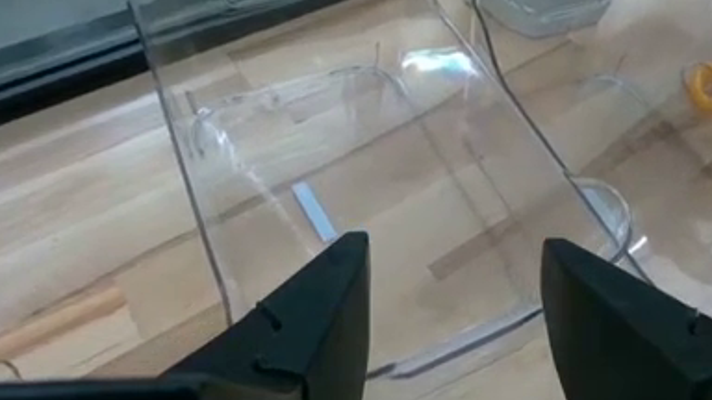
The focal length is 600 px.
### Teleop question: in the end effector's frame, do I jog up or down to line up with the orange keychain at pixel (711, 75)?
Down

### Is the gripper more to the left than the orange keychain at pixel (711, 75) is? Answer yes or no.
Yes

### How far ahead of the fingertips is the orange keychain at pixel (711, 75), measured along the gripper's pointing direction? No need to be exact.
0.37 m

